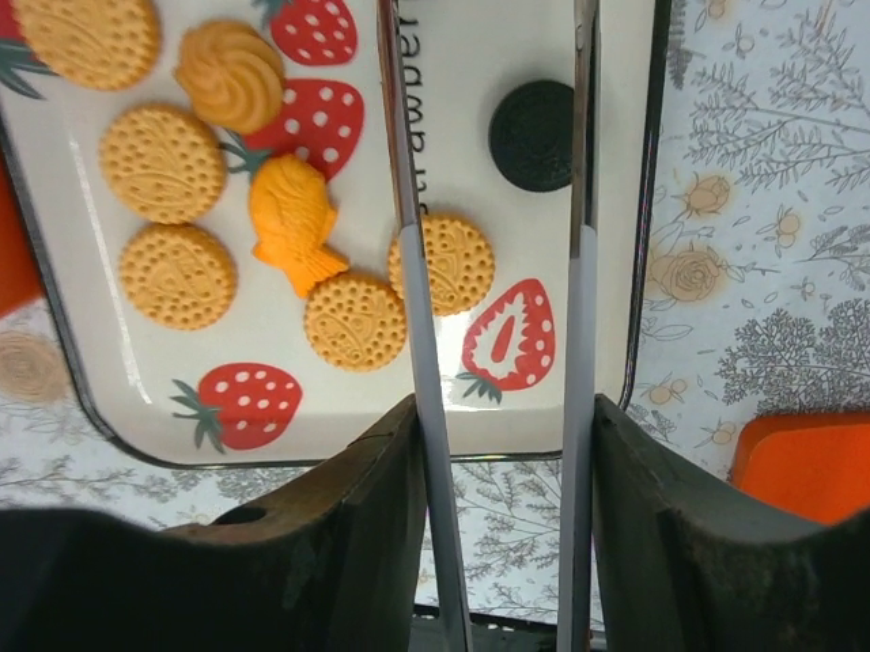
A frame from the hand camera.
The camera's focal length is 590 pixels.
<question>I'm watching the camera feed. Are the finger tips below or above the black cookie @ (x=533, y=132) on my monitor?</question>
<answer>below</answer>
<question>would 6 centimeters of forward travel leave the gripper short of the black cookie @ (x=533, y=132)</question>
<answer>yes</answer>
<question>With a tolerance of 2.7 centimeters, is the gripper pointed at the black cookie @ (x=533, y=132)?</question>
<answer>yes</answer>
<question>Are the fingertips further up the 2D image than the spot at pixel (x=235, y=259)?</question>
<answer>no</answer>
